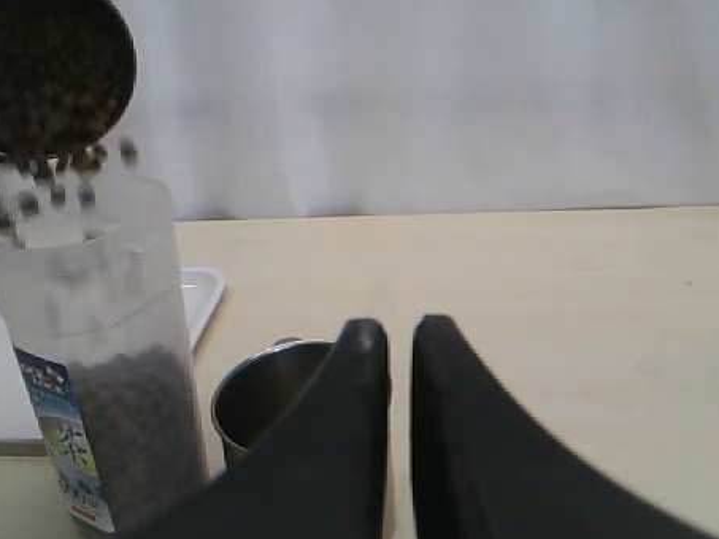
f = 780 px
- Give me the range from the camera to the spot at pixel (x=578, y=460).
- The spot at pixel (x=578, y=460) sits about 79 mm away.
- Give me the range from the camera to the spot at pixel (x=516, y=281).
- The spot at pixel (x=516, y=281) sits about 604 mm away.
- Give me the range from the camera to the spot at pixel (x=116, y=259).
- The spot at pixel (x=116, y=259) sits about 324 mm away.
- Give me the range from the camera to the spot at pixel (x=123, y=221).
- The spot at pixel (x=123, y=221) sits about 357 mm away.
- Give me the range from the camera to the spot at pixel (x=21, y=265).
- The spot at pixel (x=21, y=265) sits about 313 mm away.
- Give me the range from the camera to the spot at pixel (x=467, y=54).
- The spot at pixel (x=467, y=54) sits about 645 mm away.
